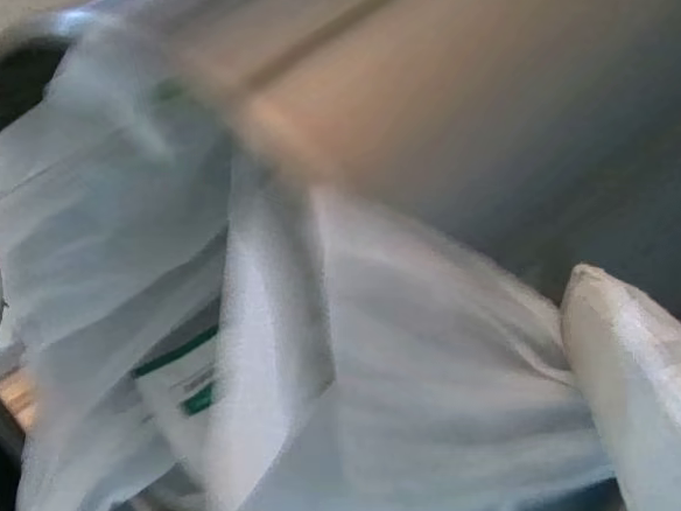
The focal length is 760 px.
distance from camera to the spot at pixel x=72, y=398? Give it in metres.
0.236 metres or so.

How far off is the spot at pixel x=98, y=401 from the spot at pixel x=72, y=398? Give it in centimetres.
0.9 centimetres

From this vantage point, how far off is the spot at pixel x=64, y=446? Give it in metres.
0.240 metres from the camera.

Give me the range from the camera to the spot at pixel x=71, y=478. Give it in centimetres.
Around 23.8 centimetres.

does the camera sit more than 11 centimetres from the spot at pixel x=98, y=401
Yes.

